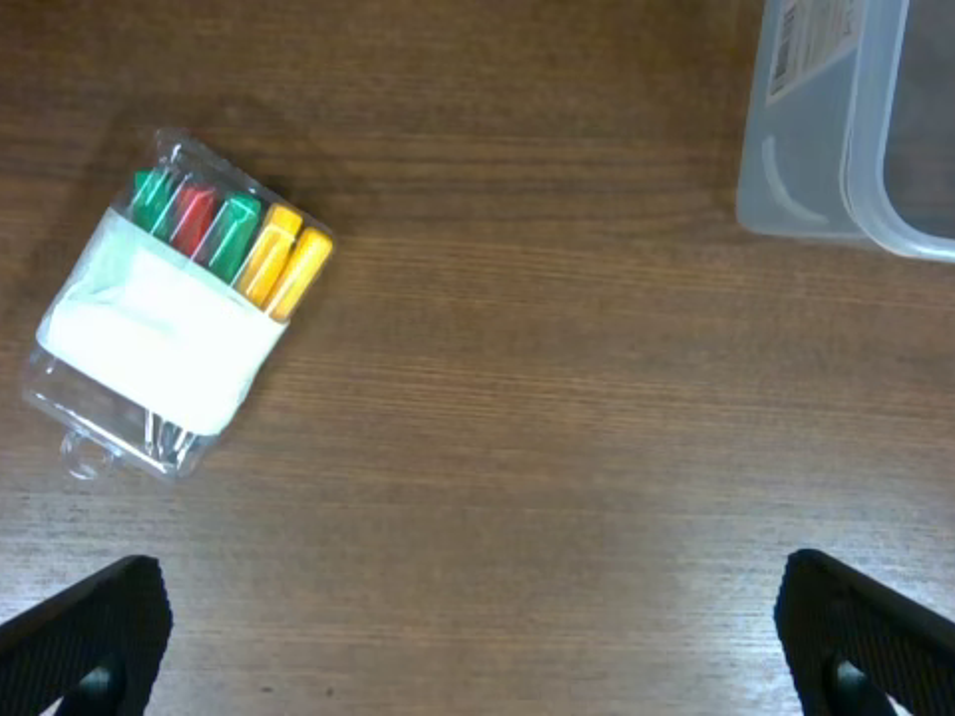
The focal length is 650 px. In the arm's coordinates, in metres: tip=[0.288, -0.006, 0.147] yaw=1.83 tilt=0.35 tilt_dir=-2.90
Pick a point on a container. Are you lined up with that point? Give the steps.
Container: pixel (164, 327)
Going straight down, the gripper lands at: (473, 403)
Offset right in the picture ~ -0.105 m
Offset up in the picture ~ 0.031 m
Picture right, in the arm's axes = (cos(yaw), sin(yaw)) = (cos(1.83), sin(1.83)) = (-0.256, 0.967)
Picture up, in the arm's axes = (-sin(yaw), cos(yaw)) = (-0.967, -0.256)
Move = offset right * picture right + offset up * picture up = -0.105 * (-0.256, 0.967) + 0.031 * (-0.967, -0.256) = (-0.003, -0.109) m
Goal = tip + move = (0.288, -0.006) + (-0.003, -0.109) = (0.285, -0.115) m
Distance to move = sqrt((-0.003)**2 + (-0.109)**2) = 0.109 m
Lined up (within 0.02 m)? 0.109 >= 0.02, so no
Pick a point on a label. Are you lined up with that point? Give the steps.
Label: pixel (818, 30)
Going straight down, the gripper lands at: (473, 403)
Offset right in the picture ~ 0.103 m
Offset up in the picture ~ 0.123 m
Picture right, in the arm's axes = (cos(yaw), sin(yaw)) = (cos(1.83), sin(1.83)) = (-0.256, 0.967)
Picture up, in the arm's axes = (-sin(yaw), cos(yaw)) = (-0.967, -0.256)
Move = offset right * picture right + offset up * picture up = 0.103 * (-0.256, 0.967) + 0.123 * (-0.967, -0.256) = (-0.145, 0.068) m
Goal = tip + move = (0.288, -0.006) + (-0.145, 0.068) = (0.143, 0.062) m
Distance to move = sqrt((-0.145)**2 + 0.068**2) = 0.160 m
Lined up (within 0.02 m)? 0.160 >= 0.02, so no
